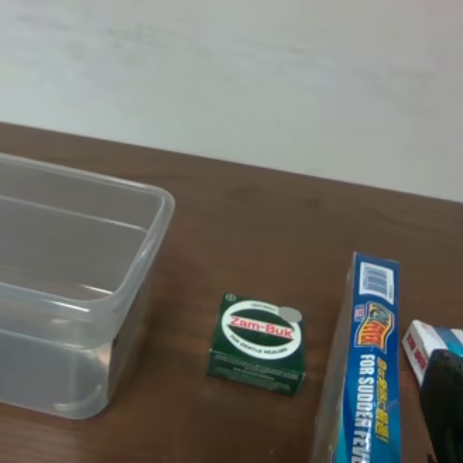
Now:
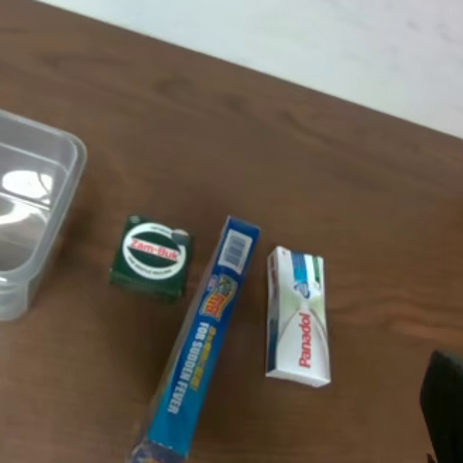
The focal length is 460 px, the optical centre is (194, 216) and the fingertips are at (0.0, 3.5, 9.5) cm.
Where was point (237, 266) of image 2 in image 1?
[386, 294]
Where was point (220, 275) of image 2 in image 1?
[369, 303]
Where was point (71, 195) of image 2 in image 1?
[160, 237]
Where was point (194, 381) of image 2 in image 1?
[380, 429]
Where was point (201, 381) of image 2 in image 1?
[390, 430]
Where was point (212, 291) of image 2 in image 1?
[363, 320]
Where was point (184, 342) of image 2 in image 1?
[343, 385]
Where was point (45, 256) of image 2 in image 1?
[136, 291]
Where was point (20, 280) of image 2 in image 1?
[104, 313]
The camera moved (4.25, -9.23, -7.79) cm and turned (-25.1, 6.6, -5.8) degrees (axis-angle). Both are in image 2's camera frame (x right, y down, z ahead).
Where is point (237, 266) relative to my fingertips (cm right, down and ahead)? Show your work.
Match in image 1: (386, 294)
Lens distortion: small
With the camera's turn undone = (386, 294) rotated by (25.1, -6.6, 5.8) degrees = (330, 106)
Shift in y = 106 - 266 = -160 px
Pixels from centre = 106 - 216 = -110 px
Depth = (focal length * move down - pixels from centre * move ahead) / shift = (460 * (-9.23) - (-110) * (-7.79)) / (-160) = (-4245.8 - 856.9) / (-160) = -5102.7 / (-160) = 31.9 cm
Right of the camera = (x - centre x) * depth / focal length = (237 - 194) * 31.9 / 460 = 3.0 cm
Down from the camera = (y - centre y) * depth / focal length = (266 - 216) * 31.9 / 460 = 3.5 cm
From the fingertips = (right, down, depth) - fingertips = (3.0, 3.5, 31.9) - (0.0, 3.5, 9.5) = (3.0, 0.0, 22.4) cm
Between the fingers? no
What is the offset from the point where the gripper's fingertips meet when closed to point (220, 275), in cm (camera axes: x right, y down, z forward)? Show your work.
Match in image 1: (369, 303)
Lens distortion: small
With the camera's turn undone = (369, 303) rotated by (25.1, -6.6, 5.8) degrees = (312, 113)
Shift in y = 113 - 275 = -162 px
Pixels from centre = 113 - 216 = -103 px
Depth = (focal length * move down - pixels from centre * move ahead) / shift = (460 * (-9.23) - (-103) * (-7.79)) / (-162) = (-4245.8 - 802.37) / (-162) = -5048.17 / (-162) = 31.2 cm
Right of the camera = (x - centre x) * depth / focal length = (220 - 194) * 31.2 / 460 = 1.8 cm
Down from the camera = (y - centre y) * depth / focal length = (275 - 216) * 31.2 / 460 = 4.0 cm
From the fingertips = (right, down, depth) - fingertips = (1.8, 4.0, 31.2) - (0.0, 3.5, 9.5) = (1.8, 0.5, 21.7) cm
Between the fingers? no
